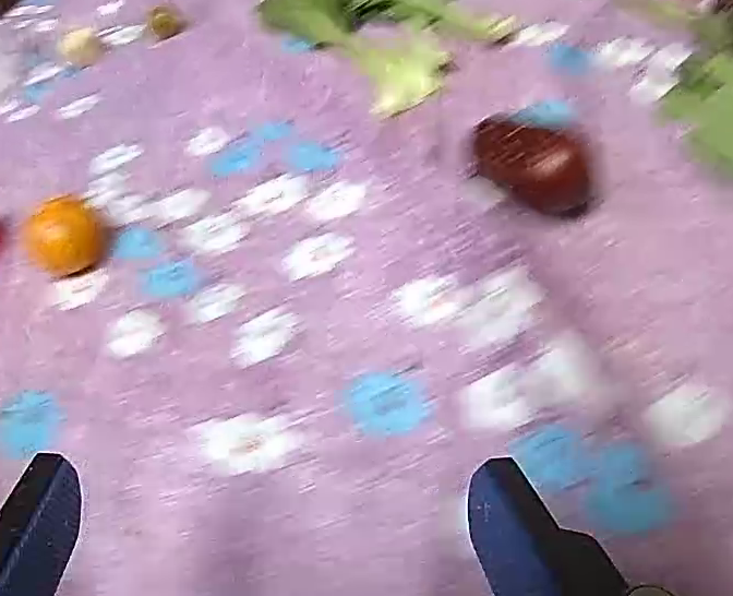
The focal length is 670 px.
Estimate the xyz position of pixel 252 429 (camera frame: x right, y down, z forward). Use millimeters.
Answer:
(-32, 37, 185)

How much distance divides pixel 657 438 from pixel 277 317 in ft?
0.400

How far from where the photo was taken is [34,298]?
25.0 centimetres

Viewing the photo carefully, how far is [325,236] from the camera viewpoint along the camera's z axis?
23.7 centimetres

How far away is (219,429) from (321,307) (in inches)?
2.03

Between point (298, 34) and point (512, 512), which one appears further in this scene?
point (298, 34)

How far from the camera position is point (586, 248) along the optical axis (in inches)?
8.22

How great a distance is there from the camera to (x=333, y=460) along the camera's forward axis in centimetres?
17.4

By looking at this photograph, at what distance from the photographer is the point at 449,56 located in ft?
1.019

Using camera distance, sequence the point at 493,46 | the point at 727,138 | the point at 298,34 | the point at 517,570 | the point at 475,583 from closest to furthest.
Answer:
1. the point at 517,570
2. the point at 475,583
3. the point at 727,138
4. the point at 493,46
5. the point at 298,34

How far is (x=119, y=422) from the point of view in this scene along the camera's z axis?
196mm

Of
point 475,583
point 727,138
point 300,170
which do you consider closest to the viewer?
point 475,583

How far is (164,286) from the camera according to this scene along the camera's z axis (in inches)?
9.37

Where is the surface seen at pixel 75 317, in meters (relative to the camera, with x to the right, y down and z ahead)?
(-0.109, 0.008, 0.237)

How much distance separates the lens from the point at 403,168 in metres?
0.253

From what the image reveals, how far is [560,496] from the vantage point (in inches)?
6.06

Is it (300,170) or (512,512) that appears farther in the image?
(300,170)

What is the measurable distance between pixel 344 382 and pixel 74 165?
0.713ft

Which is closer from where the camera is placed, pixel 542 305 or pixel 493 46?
pixel 542 305

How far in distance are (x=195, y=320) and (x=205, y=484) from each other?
2.57 inches

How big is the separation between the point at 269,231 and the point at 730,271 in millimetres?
162

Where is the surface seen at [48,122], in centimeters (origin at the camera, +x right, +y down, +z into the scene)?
(-19.6, -11.0, 37.4)

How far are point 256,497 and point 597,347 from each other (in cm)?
10.2
